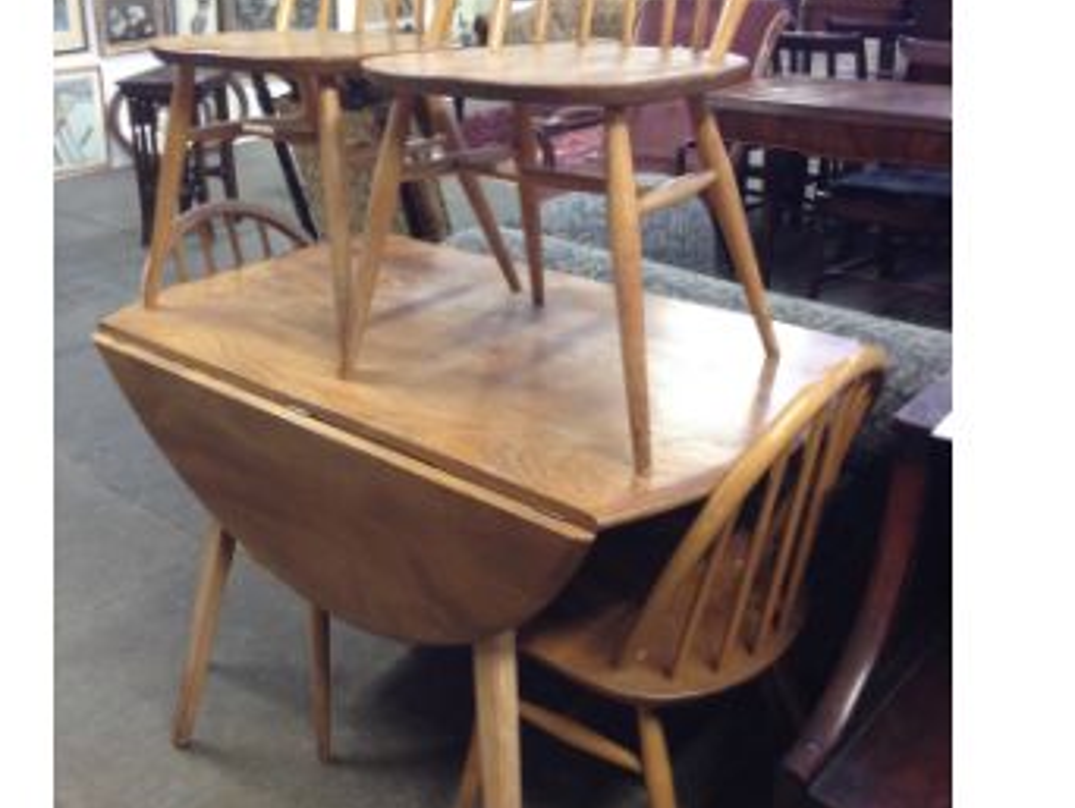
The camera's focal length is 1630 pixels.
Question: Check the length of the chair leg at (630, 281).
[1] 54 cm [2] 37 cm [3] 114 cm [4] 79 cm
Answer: [2]

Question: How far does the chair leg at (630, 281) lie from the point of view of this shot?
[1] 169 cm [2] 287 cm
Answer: [1]

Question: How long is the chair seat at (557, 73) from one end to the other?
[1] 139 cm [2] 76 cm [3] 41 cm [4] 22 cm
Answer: [3]

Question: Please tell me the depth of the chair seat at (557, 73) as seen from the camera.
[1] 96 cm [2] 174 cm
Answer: [2]

